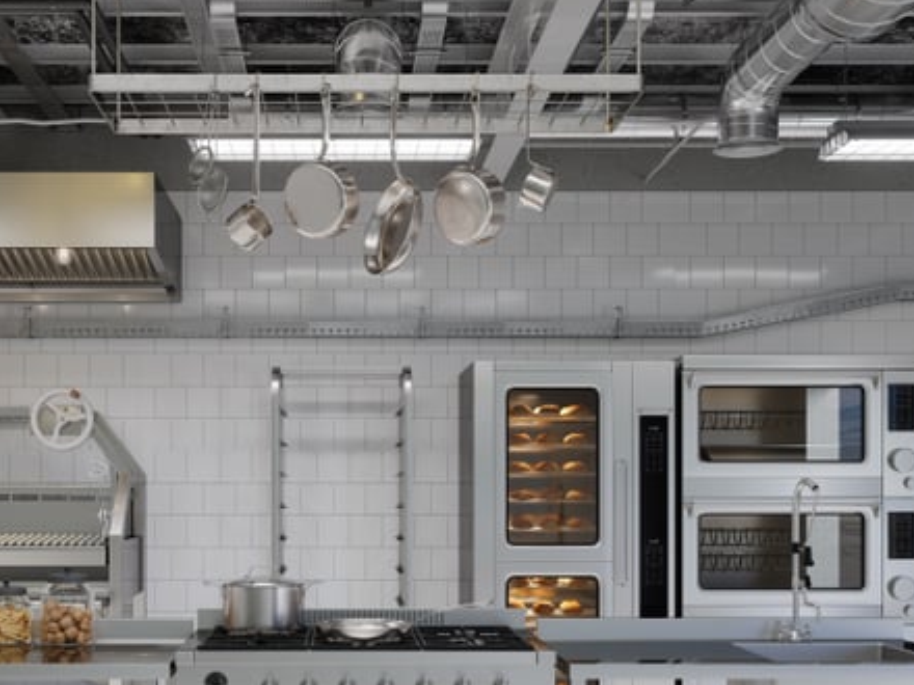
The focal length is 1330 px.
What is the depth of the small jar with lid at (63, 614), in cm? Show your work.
Edges: (66, 580), (66, 648)
Physical size ≈ 19.9 cm
Size in the image = 648 − 580 = 68 px
Depth = focal length × physical size / size in the image = 1330 × 19.9 / 68 = 389.2 cm
